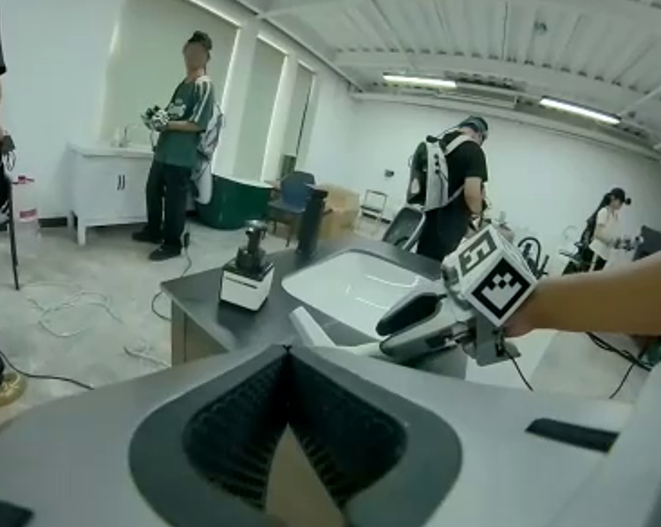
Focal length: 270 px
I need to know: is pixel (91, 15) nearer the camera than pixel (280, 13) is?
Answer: Yes.
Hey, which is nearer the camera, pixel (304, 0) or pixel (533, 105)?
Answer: Pixel (304, 0).
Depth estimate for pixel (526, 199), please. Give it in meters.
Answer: 4.16 m.
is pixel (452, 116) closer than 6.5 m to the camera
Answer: Yes.
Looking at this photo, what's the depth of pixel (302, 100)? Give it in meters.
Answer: 4.28 m.
